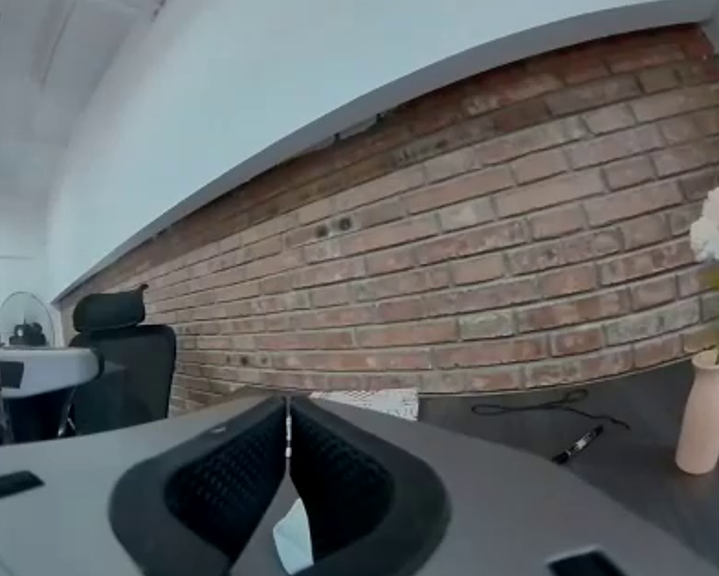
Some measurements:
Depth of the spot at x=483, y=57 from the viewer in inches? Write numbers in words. Seventeen inches.
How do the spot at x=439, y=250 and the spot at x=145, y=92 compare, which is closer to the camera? The spot at x=439, y=250.
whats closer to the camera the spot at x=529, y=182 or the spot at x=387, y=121 The spot at x=529, y=182.
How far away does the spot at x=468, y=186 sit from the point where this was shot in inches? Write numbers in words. Twenty-three inches.
